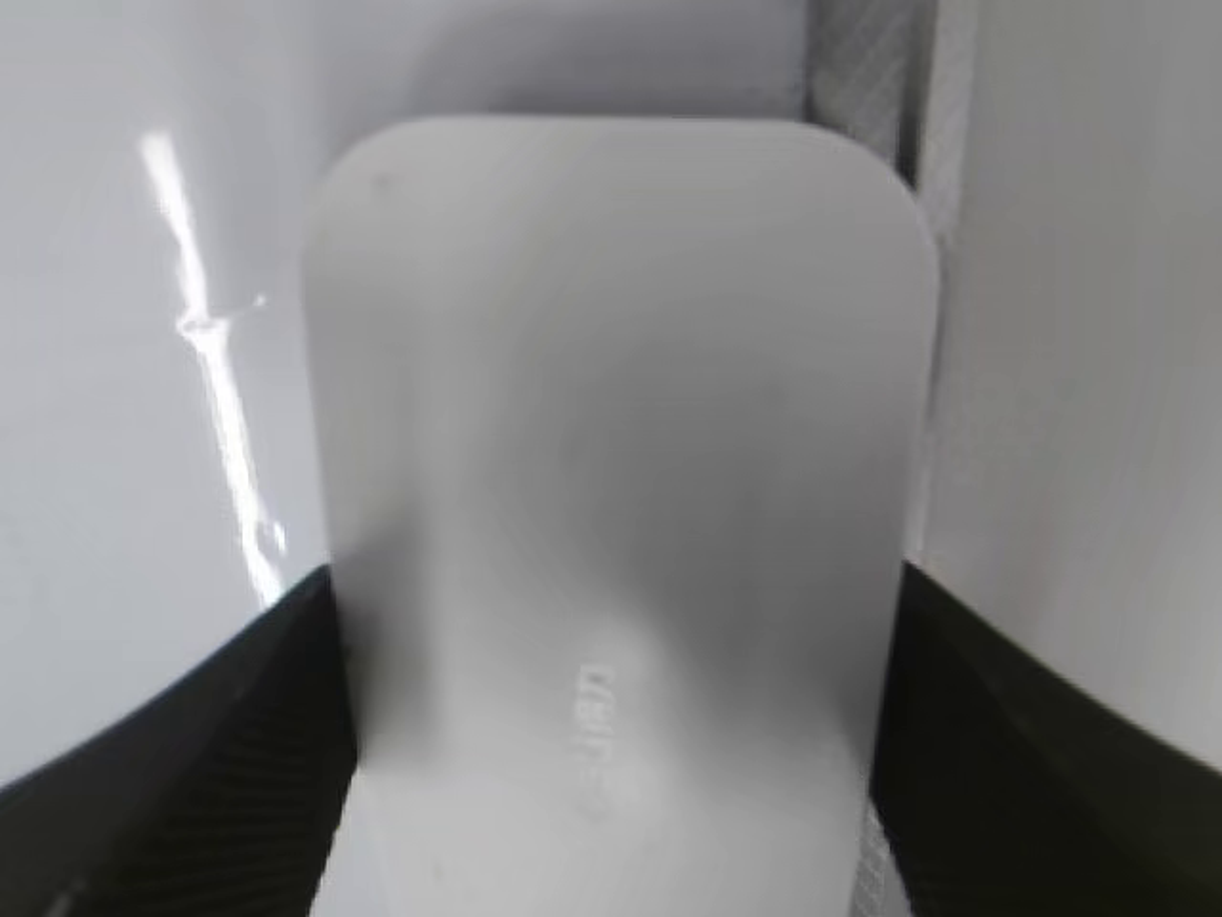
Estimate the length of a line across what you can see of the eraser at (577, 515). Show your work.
Physical span ≈ 6.1 cm
Edges: (327, 515), (904, 515)
Apparent span = 904 - 327 = 577 px
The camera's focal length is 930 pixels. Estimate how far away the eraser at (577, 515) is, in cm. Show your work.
Distance = focal length × physical span / apparent span = 930 × 6.1 / 577 = 9.8 cm
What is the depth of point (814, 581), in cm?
10.1
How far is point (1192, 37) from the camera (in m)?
0.11
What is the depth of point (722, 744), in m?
0.11
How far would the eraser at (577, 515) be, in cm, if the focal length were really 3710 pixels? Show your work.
Distance = focal length × physical span / apparent span = 3710 × 6.1 / 577 = 39.2 cm
